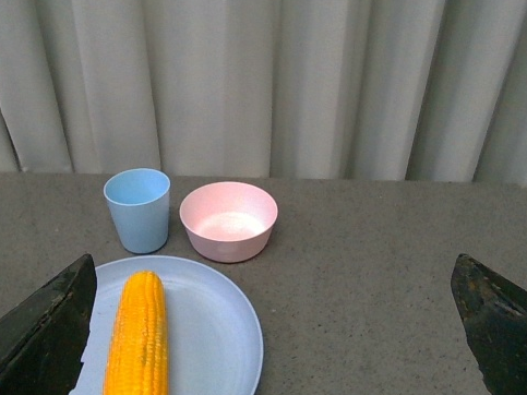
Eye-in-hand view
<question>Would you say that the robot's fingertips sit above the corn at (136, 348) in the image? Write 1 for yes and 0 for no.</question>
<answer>1</answer>
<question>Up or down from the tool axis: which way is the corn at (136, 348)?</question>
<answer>down</answer>
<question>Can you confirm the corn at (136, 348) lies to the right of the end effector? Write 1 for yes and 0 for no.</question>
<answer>0</answer>
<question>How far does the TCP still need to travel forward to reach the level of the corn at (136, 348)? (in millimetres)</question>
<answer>155 millimetres</answer>
